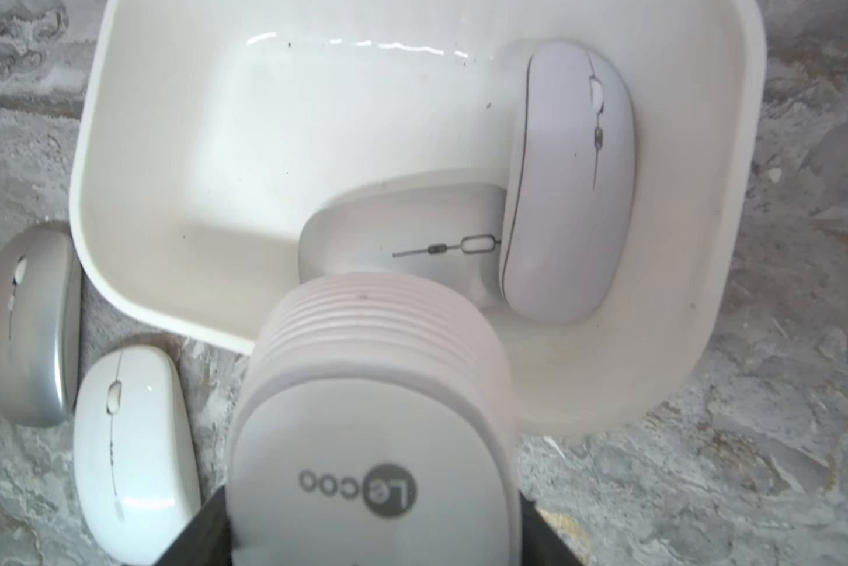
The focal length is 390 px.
Confirm or deny: the white mouse located at 569,205 is wider than 0.1 m. no
how far away is the white mouse located at 569,205 from the camera in this shot
I need it in m. ~0.163 m
Report the longest visible dimension of the white mouse located at 569,205. I need it in m. ~0.114 m
